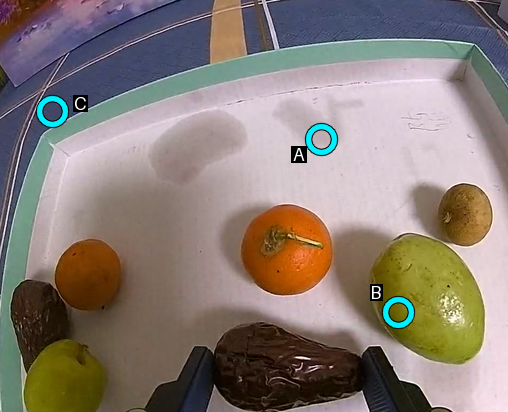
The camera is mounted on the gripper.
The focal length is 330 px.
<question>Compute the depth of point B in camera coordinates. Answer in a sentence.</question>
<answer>I'd say 9.7cm.</answer>
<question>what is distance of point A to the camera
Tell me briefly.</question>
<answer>17.1cm.</answer>
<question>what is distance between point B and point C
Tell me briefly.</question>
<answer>31.7cm</answer>
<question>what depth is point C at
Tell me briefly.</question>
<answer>Close to 26.2cm.</answer>
